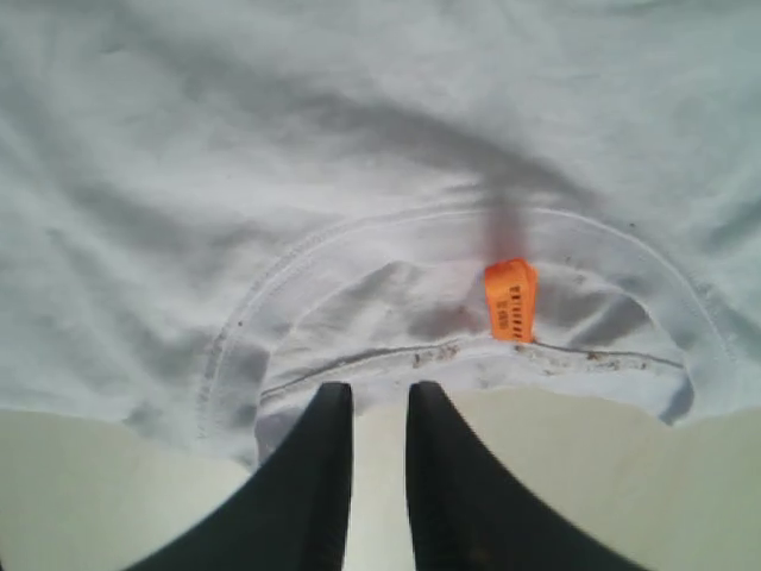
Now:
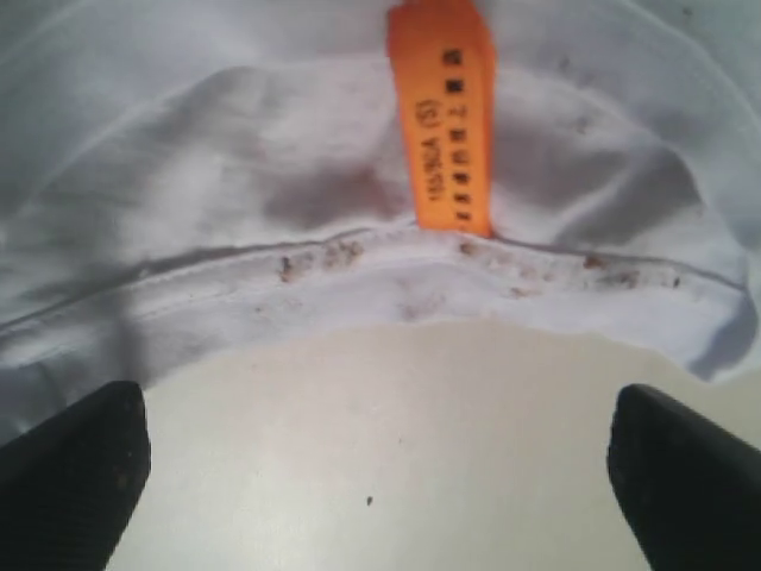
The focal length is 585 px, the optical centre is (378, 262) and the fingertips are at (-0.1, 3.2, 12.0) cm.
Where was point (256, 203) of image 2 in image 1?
[403, 327]
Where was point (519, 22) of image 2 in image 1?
[543, 242]
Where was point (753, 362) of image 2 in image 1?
[696, 414]
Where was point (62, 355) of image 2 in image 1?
[292, 408]
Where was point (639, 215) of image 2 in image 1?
[616, 329]
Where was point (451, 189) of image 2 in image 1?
[511, 325]
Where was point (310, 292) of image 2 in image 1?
[428, 372]
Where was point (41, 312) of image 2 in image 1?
[286, 384]
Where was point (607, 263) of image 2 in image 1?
[600, 357]
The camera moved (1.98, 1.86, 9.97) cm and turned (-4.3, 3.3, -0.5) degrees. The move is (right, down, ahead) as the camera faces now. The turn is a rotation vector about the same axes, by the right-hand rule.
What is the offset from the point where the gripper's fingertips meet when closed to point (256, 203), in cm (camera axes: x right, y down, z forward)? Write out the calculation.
In image 1: (403, 327)
Lens distortion: small
Corrected for the turn = (403, 327) rotated by (4.3, -3.3, 0.5) degrees = (369, 283)
Parallax in x = 369 - 256 = 113 px
Pixels from centre = 369 - 378 = -9 px
Depth = (focal length * move right - pixels from centre * move ahead) / parallax = (585 * 1.98 - (-9) * 9.97) / 113 = (1158.3 - (-89.73)) / 113 = 1248.03 / 113 = 11.0 cm
Right of the camera = (x - centre x) * depth / focal length = (256 - 378) * 11.0 / 585 = -2.3 cm
Down from the camera = (y - centre y) * depth / focal length = (203 - 262) * 11.0 / 585 = -1.1 cm
Offset = (right, down, depth) - fingertips = (-2.3, -1.1, 11.0) - (-0.1, 3.2, 12.0) = (-2.2, -4.3, -1.0) cm
Is that point where the fingertips would close? no
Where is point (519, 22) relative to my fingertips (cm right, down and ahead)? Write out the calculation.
In image 1: (543, 242)
Lens distortion: small
Corrected for the turn = (543, 242) rotated by (4.3, -3.3, 0.5) degrees = (508, 200)
Parallax in y = 200 - 22 = 178 px
Pixels from centre = 200 - 262 = -62 px
Depth = (focal length * move down - pixels from centre * move ahead) / parallax = (585 * 1.86 - (-62) * 9.97) / 178 = (1088.1 - (-618.14)) / 178 = 1706.24 / 178 = 9.6 cm
Right of the camera = (x - centre x) * depth / focal length = (519 - 378) * 9.6 / 585 = 2.3 cm
Down from the camera = (y - centre y) * depth / focal length = (22 - 262) * 9.6 / 585 = -3.9 cm
Offset = (right, down, depth) - fingertips = (2.3, -3.9, 9.6) - (-0.1, 3.2, 12.0) = (2.4, -7.1, -2.4) cm
Is that point where the fingertips would close? no
